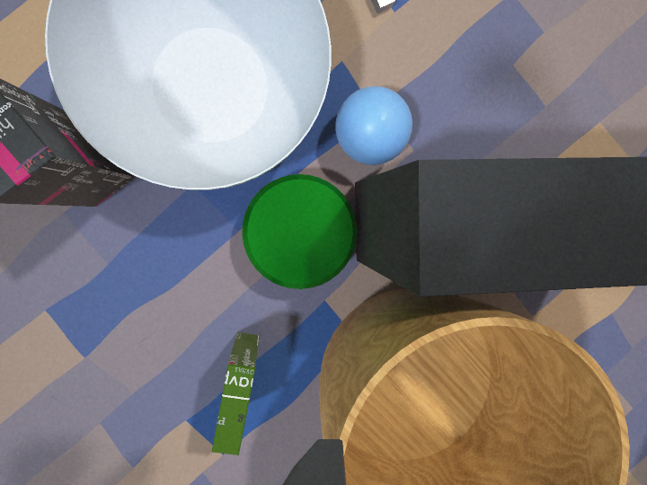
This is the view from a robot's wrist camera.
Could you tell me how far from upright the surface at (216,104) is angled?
Approx. 90°.
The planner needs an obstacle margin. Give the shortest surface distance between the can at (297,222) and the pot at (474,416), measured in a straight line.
Approx. 34 millimeters.
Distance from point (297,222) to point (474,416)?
Approx. 231 millimeters.
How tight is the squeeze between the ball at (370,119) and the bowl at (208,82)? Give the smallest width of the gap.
Approx. 22 millimeters.
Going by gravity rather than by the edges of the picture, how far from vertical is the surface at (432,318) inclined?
Approx. 1°.
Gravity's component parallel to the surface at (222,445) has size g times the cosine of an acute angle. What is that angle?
Approx. 90°.
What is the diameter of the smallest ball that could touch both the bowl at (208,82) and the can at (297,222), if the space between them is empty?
Approx. 14 millimeters.
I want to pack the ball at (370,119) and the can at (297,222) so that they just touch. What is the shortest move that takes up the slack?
Approx. 25 millimeters.
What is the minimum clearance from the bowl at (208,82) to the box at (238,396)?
Approx. 111 millimeters.
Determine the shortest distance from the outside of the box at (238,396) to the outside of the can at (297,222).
Approx. 48 millimeters.
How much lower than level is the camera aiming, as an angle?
Approx. 82°.
